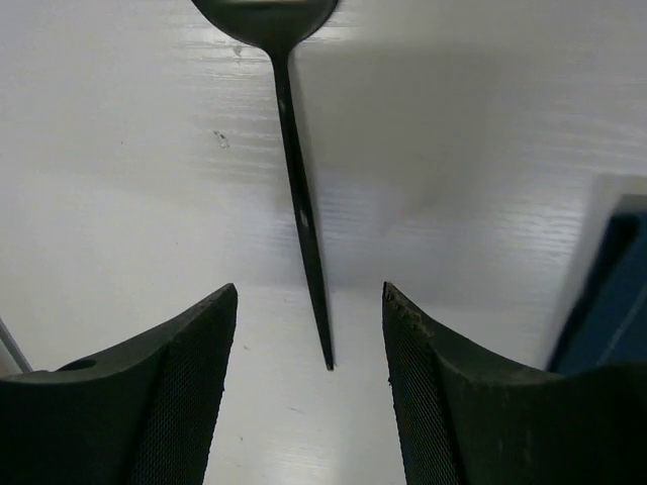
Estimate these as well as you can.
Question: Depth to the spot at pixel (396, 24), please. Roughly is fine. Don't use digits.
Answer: Five inches

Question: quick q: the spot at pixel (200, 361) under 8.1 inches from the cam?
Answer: Yes

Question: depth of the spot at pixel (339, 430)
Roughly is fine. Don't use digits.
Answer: Ten inches

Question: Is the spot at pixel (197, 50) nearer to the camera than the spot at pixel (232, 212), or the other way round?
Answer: The spot at pixel (197, 50)

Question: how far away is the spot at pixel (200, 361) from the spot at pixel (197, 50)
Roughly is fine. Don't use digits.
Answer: Four inches

